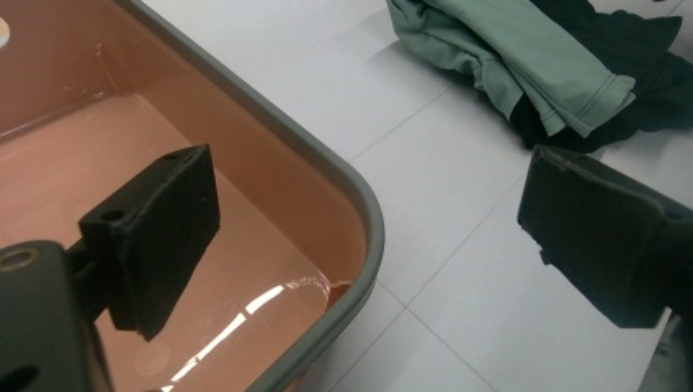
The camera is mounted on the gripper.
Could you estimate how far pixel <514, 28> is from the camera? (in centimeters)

25.5

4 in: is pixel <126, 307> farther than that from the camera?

No.

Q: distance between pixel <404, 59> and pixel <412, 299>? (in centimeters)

22.1

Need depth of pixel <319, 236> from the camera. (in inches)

6.9

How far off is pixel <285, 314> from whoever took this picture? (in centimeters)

18.9

